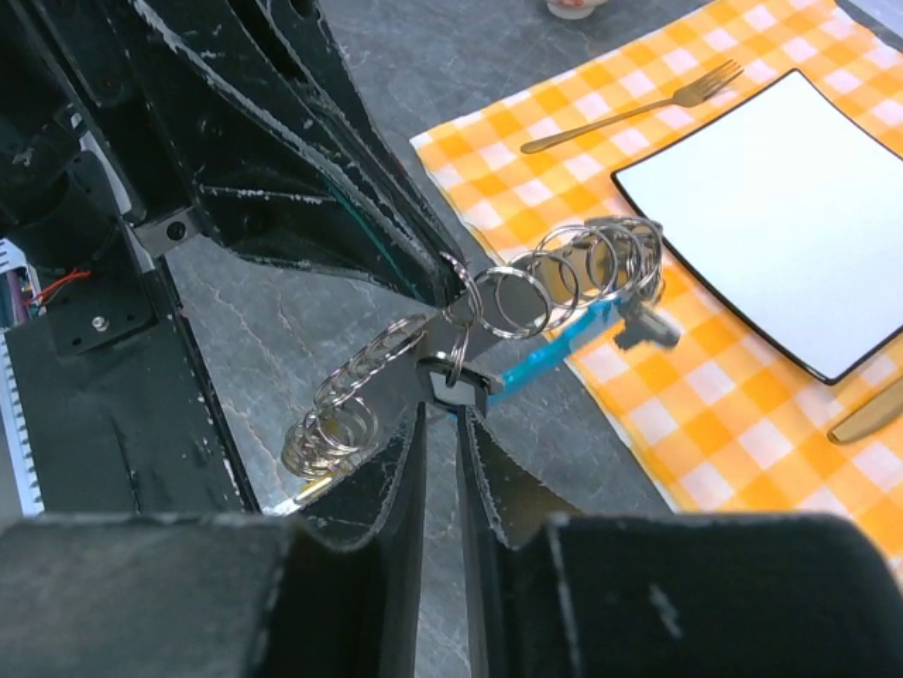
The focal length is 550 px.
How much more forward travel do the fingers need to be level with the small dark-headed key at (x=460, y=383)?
0.7 centimeters
